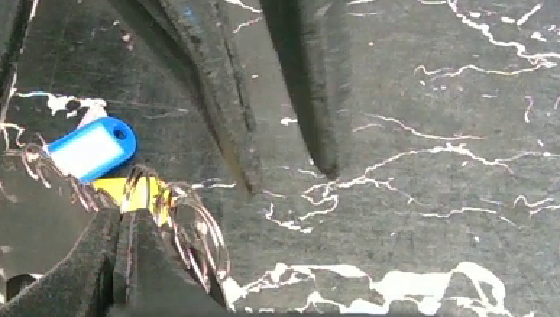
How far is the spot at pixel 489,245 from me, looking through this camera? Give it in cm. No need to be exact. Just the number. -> 28
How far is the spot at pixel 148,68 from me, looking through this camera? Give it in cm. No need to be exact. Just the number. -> 28
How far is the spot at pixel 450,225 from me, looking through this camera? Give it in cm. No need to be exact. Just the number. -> 28
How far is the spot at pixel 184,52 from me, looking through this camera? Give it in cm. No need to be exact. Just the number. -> 13
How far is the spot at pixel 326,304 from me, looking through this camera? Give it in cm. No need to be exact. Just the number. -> 25
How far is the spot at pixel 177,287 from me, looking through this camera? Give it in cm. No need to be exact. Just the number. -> 9
